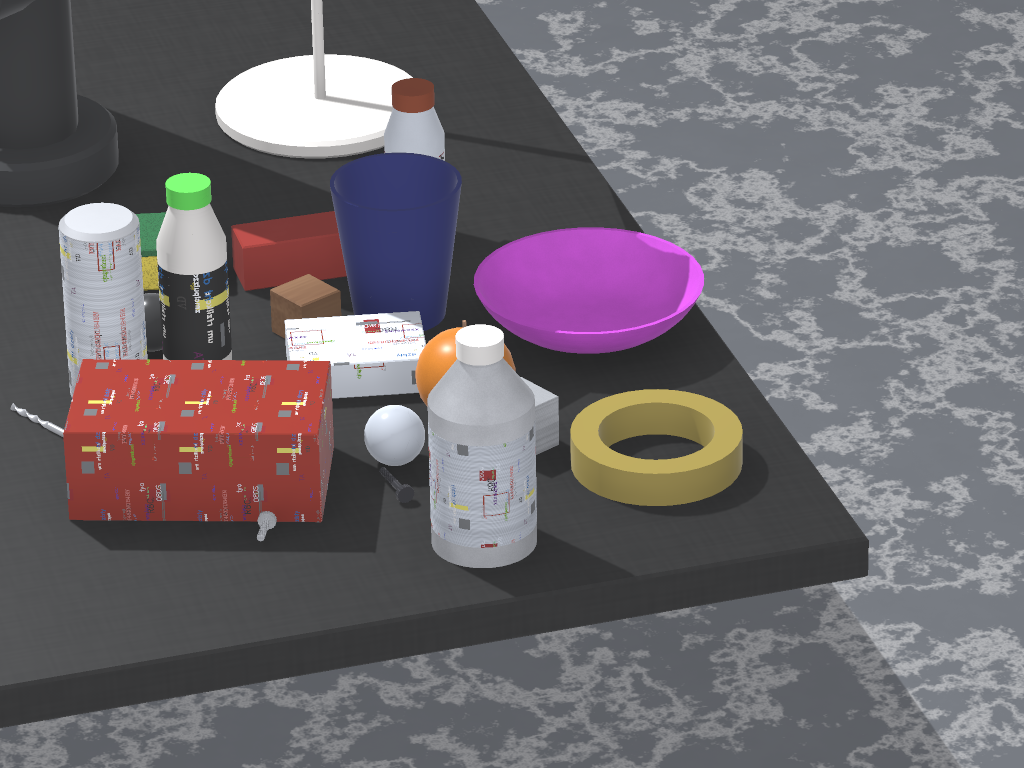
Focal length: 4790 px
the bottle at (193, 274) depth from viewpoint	10.5 ft
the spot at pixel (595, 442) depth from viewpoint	10.2 ft
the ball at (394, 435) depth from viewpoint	10.2 ft
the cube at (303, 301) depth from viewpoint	10.7 ft
